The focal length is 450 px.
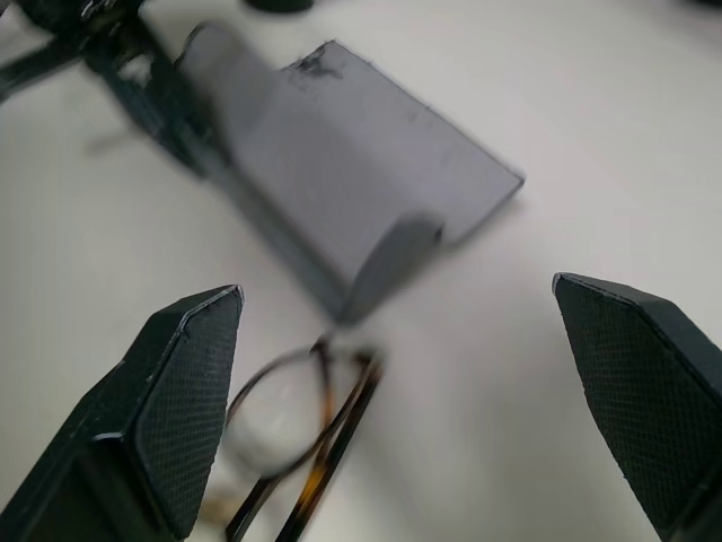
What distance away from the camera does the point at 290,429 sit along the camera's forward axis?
15.9cm

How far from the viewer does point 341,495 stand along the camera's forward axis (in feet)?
0.481

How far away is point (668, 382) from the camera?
65mm

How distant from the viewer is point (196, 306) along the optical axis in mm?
79

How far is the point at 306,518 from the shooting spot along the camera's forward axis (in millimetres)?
142

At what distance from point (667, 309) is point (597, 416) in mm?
25

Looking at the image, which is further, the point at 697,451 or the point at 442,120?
the point at 442,120

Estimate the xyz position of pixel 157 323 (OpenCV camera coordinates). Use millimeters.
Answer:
(-33, 9, 73)

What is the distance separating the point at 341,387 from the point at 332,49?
8.42 inches

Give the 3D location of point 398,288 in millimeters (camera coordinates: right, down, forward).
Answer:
(18, 8, 193)

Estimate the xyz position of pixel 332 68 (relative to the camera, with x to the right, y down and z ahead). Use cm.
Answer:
(-1.5, -12.6, 27.7)

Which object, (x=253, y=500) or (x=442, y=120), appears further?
(x=442, y=120)

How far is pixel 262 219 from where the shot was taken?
0.212 meters

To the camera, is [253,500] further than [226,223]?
No

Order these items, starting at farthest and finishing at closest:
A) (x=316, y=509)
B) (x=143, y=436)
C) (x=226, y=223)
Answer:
1. (x=226, y=223)
2. (x=316, y=509)
3. (x=143, y=436)

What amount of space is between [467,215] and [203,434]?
17.3 cm

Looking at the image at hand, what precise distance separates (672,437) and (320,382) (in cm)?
12.1

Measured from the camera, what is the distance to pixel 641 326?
0.236 feet

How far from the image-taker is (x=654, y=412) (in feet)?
0.224

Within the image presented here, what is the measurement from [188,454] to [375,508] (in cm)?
9.4

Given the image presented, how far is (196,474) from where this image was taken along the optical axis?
0.238 feet

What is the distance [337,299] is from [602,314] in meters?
0.119

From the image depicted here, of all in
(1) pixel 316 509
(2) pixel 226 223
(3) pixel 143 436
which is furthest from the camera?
(2) pixel 226 223
